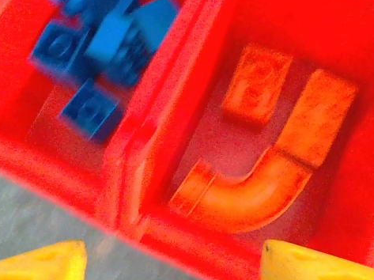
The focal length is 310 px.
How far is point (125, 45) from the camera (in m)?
0.205
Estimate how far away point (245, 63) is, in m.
0.218
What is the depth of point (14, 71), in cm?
20.9
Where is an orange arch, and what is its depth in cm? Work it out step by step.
Pixel: (249, 189)
Opposite edges: (170, 206), (308, 180)
Size in the image = √((308 - 170)² + (206 - 180)²) = 140 px
Real size ≈ 8.8 cm
Depth = focal length · real size / size in the image = 310 · 8.8 / 140 = 19.5 cm
